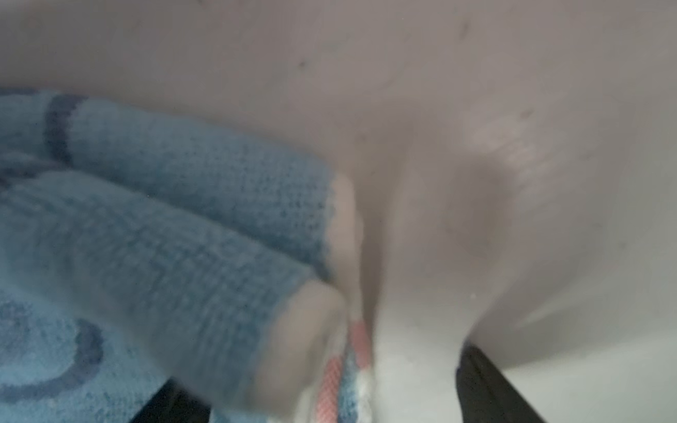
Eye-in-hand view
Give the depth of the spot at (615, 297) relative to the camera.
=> 8.5 centimetres
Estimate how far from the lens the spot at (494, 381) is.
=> 8.5 centimetres
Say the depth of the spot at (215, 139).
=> 7.2 centimetres
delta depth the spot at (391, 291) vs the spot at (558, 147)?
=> 2.2 centimetres
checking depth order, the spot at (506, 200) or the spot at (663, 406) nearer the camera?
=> the spot at (506, 200)
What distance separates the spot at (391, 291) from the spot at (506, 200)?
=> 3.5 centimetres
